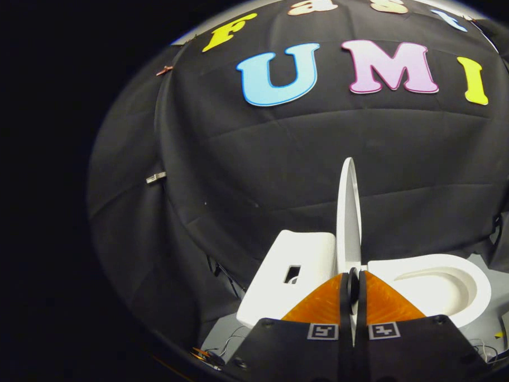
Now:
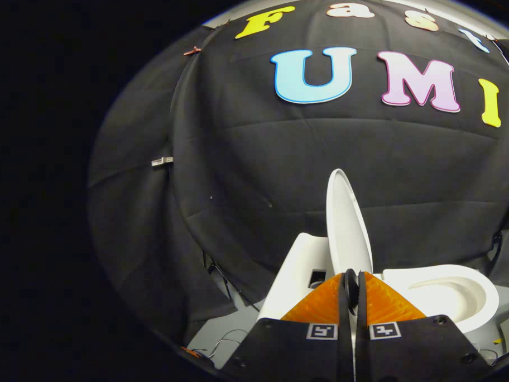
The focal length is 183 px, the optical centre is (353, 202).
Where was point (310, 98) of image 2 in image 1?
[278, 99]
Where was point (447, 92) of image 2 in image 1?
[422, 74]
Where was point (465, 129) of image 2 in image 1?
[447, 109]
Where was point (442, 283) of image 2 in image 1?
[433, 273]
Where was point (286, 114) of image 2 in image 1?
[258, 118]
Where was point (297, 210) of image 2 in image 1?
[282, 208]
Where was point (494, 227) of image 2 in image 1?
[493, 209]
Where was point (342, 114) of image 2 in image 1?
[312, 110]
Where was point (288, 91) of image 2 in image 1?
[256, 95]
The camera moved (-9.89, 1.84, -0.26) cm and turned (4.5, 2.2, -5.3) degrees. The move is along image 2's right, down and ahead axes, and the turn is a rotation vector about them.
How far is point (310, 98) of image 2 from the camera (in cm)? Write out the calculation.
In image 1: (278, 99)
Lens distortion: too large to triangulate
Depth by eye ≈ 55.0 cm
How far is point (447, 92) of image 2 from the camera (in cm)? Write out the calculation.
In image 1: (422, 74)
Lens distortion: too large to triangulate
Depth by eye ≈ 58.1 cm
